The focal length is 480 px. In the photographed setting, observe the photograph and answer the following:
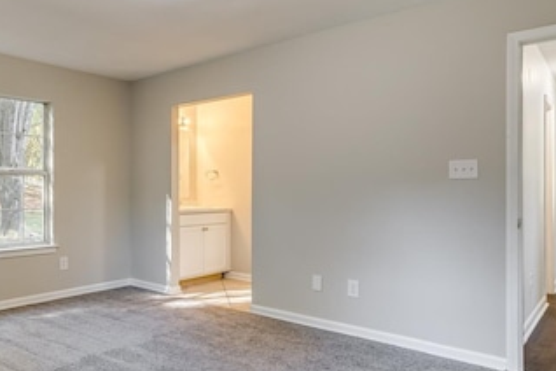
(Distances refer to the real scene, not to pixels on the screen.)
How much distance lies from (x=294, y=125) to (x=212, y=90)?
104 cm

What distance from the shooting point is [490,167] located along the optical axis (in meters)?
3.34

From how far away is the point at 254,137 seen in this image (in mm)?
4394

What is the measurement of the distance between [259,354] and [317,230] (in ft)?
3.85

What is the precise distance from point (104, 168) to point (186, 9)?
8.08 feet

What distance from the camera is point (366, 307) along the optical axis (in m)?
3.81

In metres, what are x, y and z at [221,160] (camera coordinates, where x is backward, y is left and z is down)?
(-6.49, 0.81, -0.34)

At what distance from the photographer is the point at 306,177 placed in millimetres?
4099

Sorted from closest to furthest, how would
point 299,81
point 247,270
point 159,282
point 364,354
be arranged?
1. point 364,354
2. point 299,81
3. point 159,282
4. point 247,270

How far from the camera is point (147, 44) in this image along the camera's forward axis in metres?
4.11

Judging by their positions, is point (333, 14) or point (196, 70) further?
point (196, 70)

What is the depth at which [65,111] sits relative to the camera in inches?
187

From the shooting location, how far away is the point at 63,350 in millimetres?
3114

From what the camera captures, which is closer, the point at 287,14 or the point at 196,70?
the point at 287,14

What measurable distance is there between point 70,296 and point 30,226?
0.84 meters

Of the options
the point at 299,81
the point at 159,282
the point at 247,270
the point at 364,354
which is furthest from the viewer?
the point at 247,270

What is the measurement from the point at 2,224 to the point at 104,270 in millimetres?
1274

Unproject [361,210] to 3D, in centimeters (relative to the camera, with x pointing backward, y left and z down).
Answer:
(-384, -59, 19)

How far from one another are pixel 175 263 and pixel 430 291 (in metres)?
2.71

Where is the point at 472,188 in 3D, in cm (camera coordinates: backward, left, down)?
(-341, -122, 2)

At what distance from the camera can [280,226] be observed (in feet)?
13.9

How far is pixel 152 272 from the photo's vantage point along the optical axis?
527 cm

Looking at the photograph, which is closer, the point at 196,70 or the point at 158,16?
the point at 158,16
